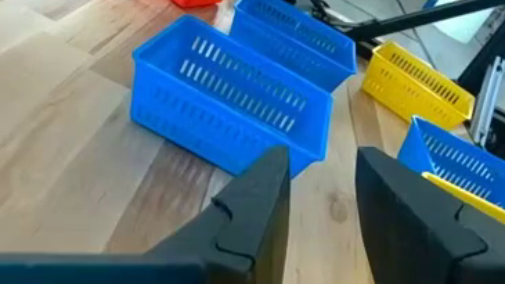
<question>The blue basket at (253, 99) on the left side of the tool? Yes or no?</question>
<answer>Yes</answer>
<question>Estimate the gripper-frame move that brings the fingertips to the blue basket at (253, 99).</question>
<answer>Left 0.045 m, then down 0.098 m, then forward 0.300 m</answer>
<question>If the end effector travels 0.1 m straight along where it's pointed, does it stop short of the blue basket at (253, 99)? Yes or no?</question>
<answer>Yes</answer>
